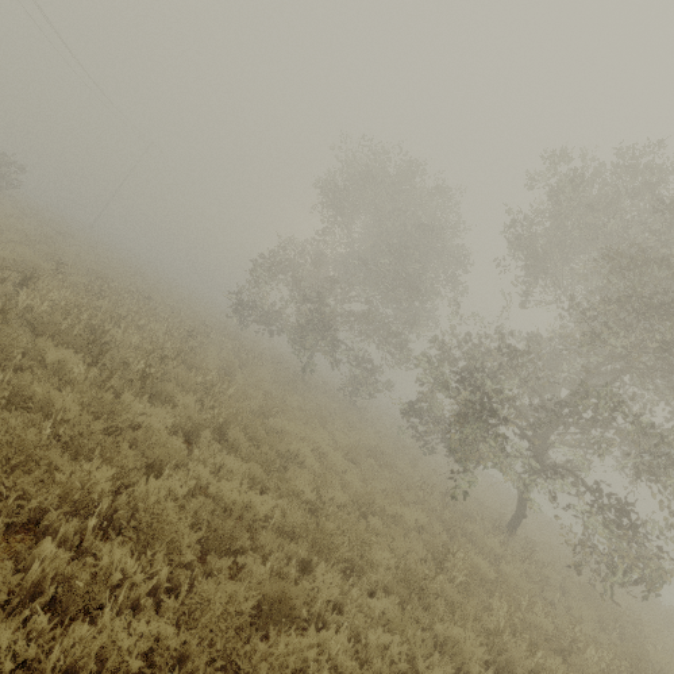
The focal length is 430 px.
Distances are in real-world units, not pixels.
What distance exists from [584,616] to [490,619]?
5.44 m

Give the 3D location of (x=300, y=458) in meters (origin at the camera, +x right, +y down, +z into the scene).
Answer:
(-0.77, 2.69, 9.98)

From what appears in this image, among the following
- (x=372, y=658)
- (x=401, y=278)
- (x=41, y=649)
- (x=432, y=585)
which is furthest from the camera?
(x=401, y=278)

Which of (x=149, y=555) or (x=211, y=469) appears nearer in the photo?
(x=149, y=555)

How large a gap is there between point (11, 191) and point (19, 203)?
7111 millimetres

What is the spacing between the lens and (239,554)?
18.7 ft

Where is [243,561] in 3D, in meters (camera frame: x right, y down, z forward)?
(-1.04, 2.56, 5.24)

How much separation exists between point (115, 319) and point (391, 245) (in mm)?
14400

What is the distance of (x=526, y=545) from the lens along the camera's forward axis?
1383 cm

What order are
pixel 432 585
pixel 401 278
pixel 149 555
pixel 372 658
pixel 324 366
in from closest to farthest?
pixel 149 555, pixel 372 658, pixel 432 585, pixel 401 278, pixel 324 366

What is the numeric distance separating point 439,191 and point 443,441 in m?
14.7

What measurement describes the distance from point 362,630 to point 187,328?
45.4 ft

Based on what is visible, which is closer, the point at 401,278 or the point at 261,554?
the point at 261,554

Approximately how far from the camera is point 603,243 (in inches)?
573

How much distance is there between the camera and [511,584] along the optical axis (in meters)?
8.76

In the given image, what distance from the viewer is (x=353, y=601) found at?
5.50 metres

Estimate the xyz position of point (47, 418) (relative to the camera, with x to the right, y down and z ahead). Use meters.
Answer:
(-3.72, 1.03, 6.03)

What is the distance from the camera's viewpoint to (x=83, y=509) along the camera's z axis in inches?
194

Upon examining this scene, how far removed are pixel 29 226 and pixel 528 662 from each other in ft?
84.5

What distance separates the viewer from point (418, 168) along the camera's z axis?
24.4 m

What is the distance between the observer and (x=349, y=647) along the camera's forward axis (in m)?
4.82

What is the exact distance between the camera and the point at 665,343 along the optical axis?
30.3 ft
